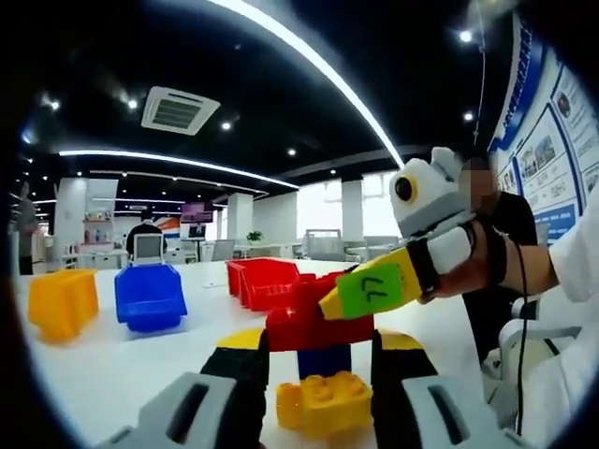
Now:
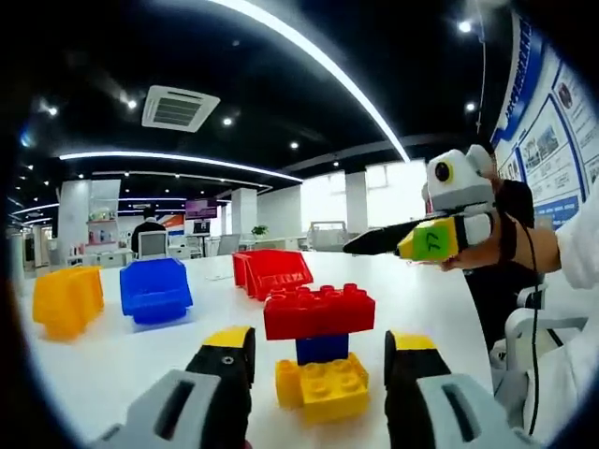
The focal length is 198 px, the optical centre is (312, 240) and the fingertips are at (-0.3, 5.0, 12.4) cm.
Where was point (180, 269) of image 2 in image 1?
[174, 278]
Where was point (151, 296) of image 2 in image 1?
[145, 304]
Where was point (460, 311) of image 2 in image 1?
[453, 319]
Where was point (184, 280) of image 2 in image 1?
[179, 288]
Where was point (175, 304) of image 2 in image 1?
[169, 313]
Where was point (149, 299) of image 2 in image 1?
[143, 307]
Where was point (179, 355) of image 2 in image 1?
[177, 365]
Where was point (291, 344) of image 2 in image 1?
[292, 356]
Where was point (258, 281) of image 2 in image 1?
[252, 291]
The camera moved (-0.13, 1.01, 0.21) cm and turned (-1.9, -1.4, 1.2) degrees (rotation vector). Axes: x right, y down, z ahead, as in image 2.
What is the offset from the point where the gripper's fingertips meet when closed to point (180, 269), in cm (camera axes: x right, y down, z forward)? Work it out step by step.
In image 1: (174, 278)
Lens distortion: too large to triangulate
Depth by eye ≈ 25.2 cm
Right of the camera ≈ -20.4 cm
Down from the camera ≈ 4.5 cm
Offset = (right, down, depth) − fingertips = (-20.4, 4.5, 25.2) − (-0.3, 5.0, 12.4) = (-20.1, -0.5, 12.8) cm
Between the fingers? no
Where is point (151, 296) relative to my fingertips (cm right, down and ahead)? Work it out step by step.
In image 1: (145, 304)
Lens distortion: too large to triangulate
Depth by eye ≈ 19.3 cm
Right of the camera ≈ -21.9 cm
Down from the camera ≈ 7.7 cm
Offset = (right, down, depth) − fingertips = (-21.9, 7.7, 19.3) − (-0.3, 5.0, 12.4) = (-21.6, 2.7, 6.9) cm
Between the fingers? no
